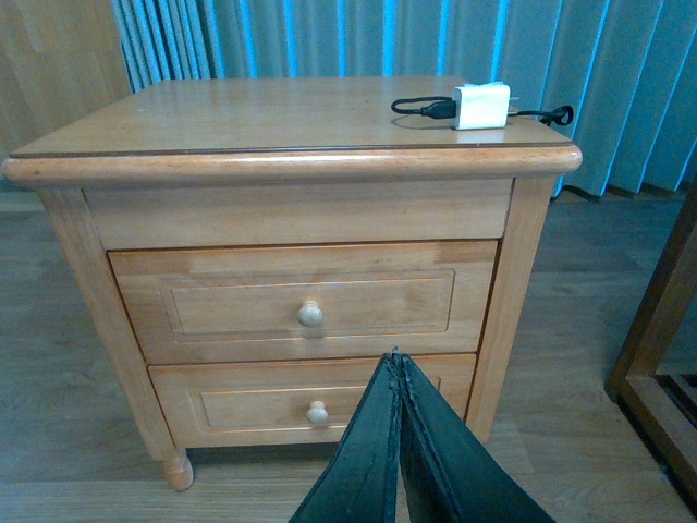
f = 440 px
- the drawer located at (207,305) to the wooden leg located at (178,469) dist: 29.8 centimetres.
- the small white charger block/the wooden leg located at (178,469) closer to camera: The small white charger block.
- the drawer located at (207,305) longest visible dimension: 37.1 centimetres.
